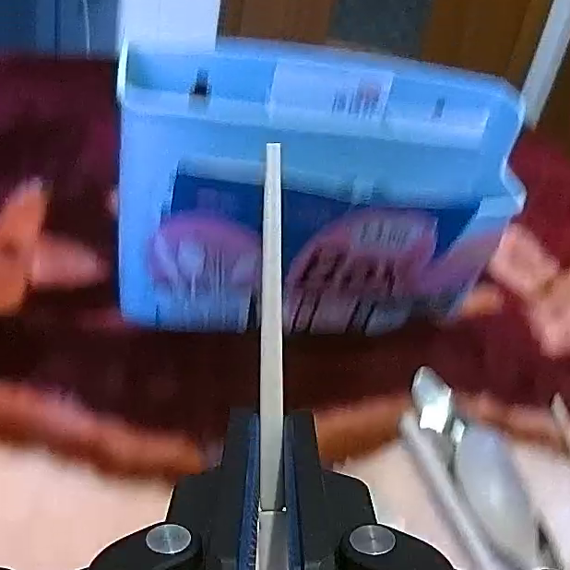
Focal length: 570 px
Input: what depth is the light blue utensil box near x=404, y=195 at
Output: 21.0 cm
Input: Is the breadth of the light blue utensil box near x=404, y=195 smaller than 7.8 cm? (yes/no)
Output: no
